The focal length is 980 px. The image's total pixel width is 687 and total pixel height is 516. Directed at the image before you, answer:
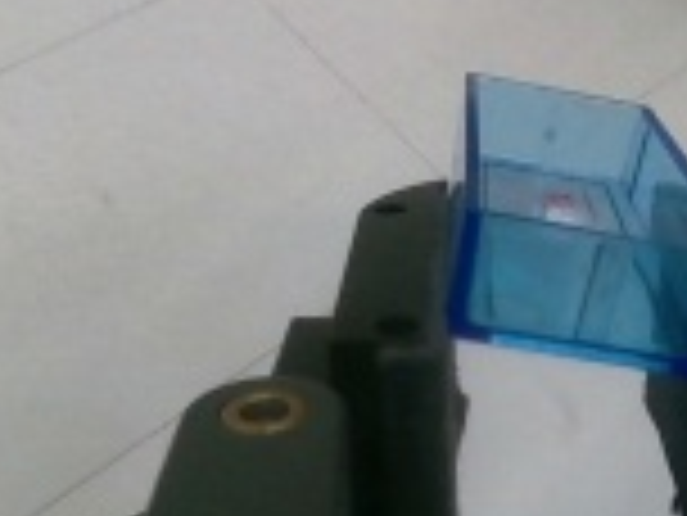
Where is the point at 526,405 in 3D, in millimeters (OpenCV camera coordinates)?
(37, 29, 193)

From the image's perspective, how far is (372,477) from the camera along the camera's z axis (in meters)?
0.085

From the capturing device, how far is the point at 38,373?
0.195 metres

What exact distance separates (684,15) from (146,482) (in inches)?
7.01

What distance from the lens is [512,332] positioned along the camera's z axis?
92 mm

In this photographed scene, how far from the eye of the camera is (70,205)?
216 mm

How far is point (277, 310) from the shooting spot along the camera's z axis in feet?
0.669

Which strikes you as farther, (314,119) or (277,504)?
(314,119)

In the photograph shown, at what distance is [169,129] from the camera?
0.229m

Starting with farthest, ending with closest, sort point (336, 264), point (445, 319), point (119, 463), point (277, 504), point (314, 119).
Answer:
point (314, 119) > point (336, 264) > point (119, 463) > point (445, 319) > point (277, 504)

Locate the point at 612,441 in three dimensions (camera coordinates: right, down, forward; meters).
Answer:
(0.054, 0.036, 0.189)

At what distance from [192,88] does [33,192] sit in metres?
0.043

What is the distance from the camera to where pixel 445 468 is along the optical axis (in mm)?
85

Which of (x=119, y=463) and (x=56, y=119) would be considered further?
(x=56, y=119)

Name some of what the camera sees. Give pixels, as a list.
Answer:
- cap (594, 237)

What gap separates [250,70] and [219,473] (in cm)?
17.6

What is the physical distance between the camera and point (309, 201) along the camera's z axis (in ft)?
0.718

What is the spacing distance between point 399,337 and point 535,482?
109mm
